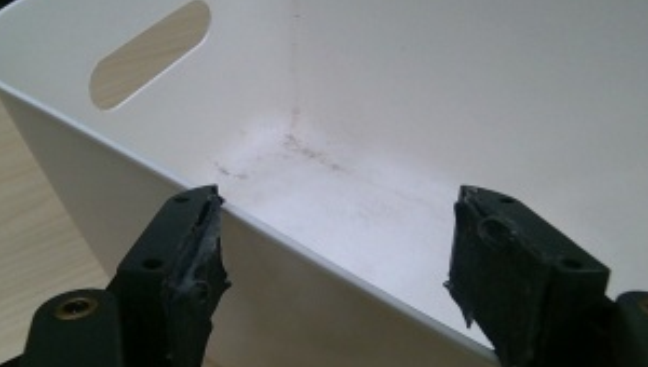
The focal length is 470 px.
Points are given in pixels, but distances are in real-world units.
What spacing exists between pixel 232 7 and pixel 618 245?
247 mm

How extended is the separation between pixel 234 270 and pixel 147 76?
0.301 m

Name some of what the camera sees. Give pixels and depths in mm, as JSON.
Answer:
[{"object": "basket", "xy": [491, 72], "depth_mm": 254}]

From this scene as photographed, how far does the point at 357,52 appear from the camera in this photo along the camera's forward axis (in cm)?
28.7

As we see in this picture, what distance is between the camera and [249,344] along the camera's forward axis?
175 millimetres

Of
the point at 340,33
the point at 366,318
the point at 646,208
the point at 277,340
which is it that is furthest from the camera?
the point at 340,33

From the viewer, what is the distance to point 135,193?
138 millimetres

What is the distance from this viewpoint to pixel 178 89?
25.6 cm

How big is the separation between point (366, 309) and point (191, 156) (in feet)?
0.678

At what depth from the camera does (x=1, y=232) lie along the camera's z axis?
27.0 centimetres

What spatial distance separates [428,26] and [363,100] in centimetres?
6.1

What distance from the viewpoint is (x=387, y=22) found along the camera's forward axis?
0.880ft

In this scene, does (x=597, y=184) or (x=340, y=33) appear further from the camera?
(x=340, y=33)

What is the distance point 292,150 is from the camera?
0.318m

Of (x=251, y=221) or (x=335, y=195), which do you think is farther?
(x=335, y=195)

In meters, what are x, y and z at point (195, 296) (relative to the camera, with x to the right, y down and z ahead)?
(-0.022, 0.019, 0.078)

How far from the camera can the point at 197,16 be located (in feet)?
1.486

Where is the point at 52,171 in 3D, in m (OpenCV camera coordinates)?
(-0.103, -0.005, 0.173)
